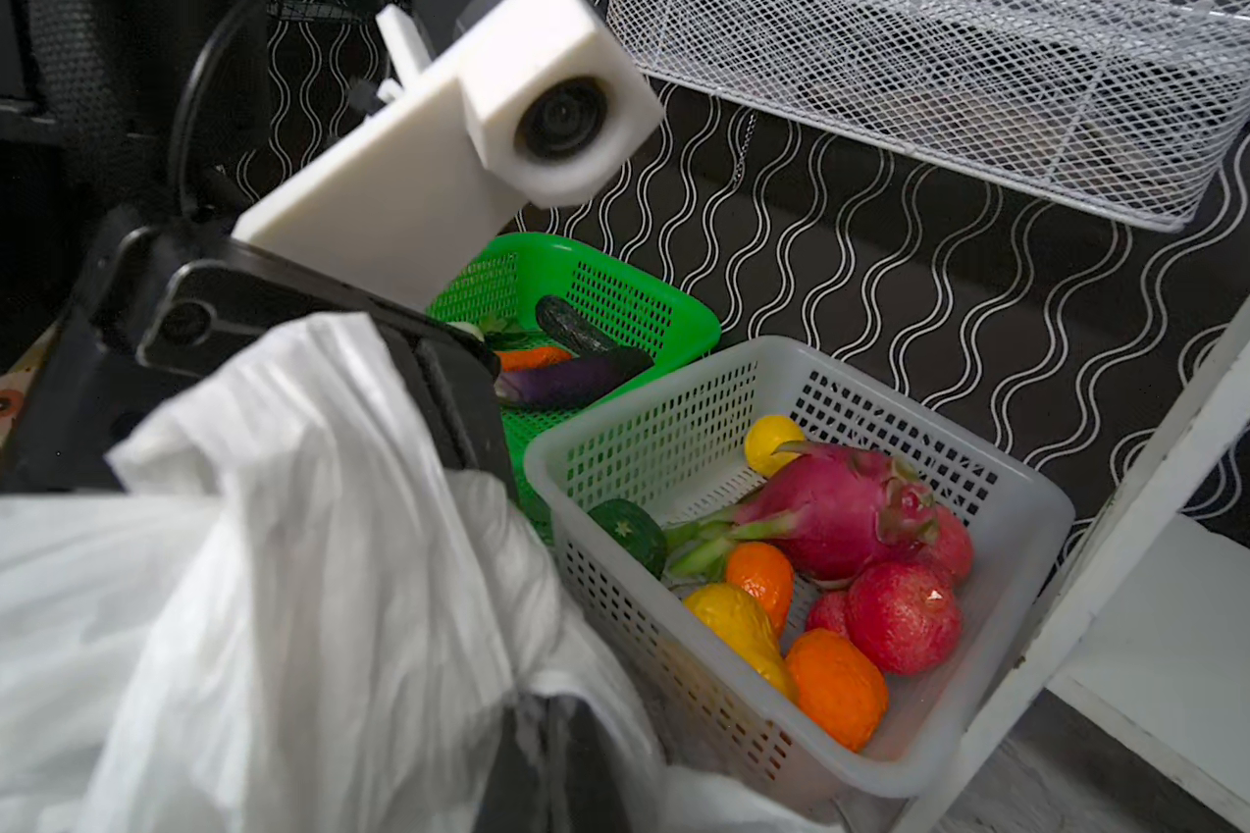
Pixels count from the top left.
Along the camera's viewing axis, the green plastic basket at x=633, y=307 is 71.6 cm out.
